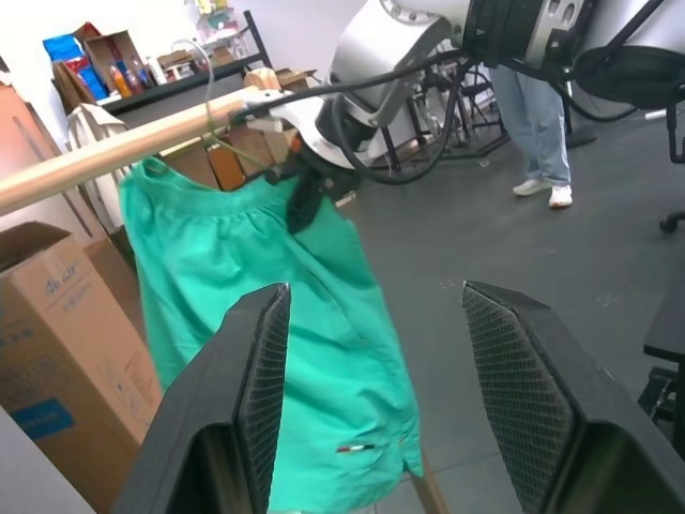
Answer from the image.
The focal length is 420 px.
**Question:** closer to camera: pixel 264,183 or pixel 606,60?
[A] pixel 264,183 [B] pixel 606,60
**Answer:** B

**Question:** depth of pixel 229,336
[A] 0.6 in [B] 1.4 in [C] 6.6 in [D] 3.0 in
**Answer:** D

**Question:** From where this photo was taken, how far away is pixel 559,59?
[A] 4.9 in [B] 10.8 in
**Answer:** B

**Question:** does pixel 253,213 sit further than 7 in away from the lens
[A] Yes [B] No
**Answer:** A

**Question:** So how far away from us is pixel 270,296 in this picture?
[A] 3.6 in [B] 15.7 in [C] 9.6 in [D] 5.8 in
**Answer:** A

